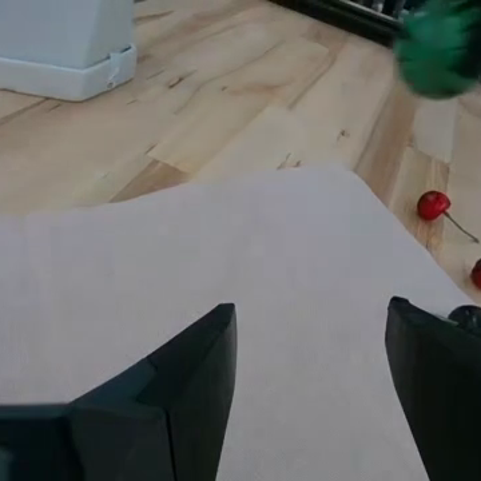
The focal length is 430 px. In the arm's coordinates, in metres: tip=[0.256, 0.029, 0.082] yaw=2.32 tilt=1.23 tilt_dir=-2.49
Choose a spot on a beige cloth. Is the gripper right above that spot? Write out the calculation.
Beige cloth: at (2, 309)
Where the gripper would land: (229, 468)
Offset right in the picture ≈ -0.109 m
Offset up in the picture ≈ 0.055 m
Picture right, in the arm's axes = (cos(yaw), sin(yaw)) = (cos(2.32), sin(2.32)) = (-0.681, 0.732)
Picture up, in the arm's axes = (-sin(yaw), cos(yaw)) = (-0.732, -0.681)
Move = offset right · picture right + offset up · picture up = -0.109 · (-0.681, 0.732) + 0.055 · (-0.732, -0.681) = (0.034, -0.117) m
Goal = tip + move = (0.256, 0.029) + (0.034, -0.117) = (0.290, -0.088) m
Distance to move = √(0.034² + (-0.117)²) = 0.122 m
Lined up (within 0.02 m)? 0.122 ≥ 0.02, so no
